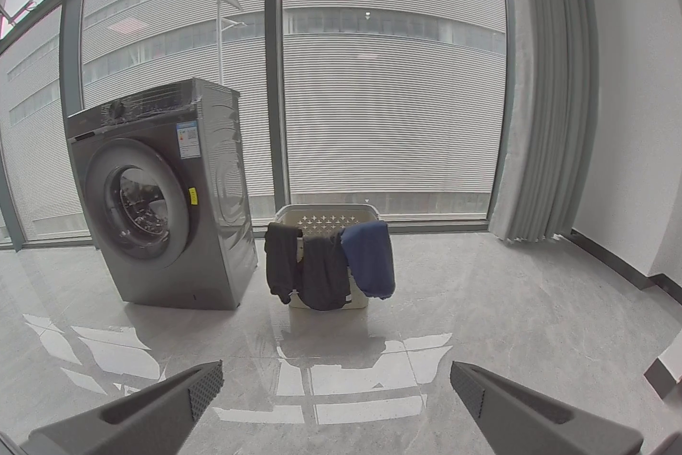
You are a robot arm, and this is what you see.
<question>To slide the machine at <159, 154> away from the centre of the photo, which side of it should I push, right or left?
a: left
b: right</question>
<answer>b</answer>
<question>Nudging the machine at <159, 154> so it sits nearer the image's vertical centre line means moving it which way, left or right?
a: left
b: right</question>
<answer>b</answer>
